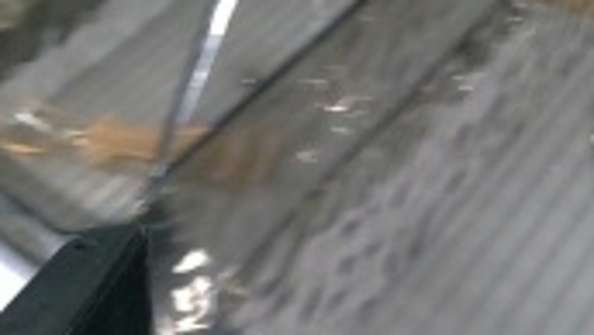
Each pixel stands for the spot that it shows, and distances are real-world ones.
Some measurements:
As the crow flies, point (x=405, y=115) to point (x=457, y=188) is 64 mm.
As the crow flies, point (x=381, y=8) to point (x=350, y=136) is 47 mm.
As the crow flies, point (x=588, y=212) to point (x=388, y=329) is 85 mm.
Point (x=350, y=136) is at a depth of 272 mm.
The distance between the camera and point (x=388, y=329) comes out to 245 mm.
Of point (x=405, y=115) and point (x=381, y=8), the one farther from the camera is point (x=381, y=8).
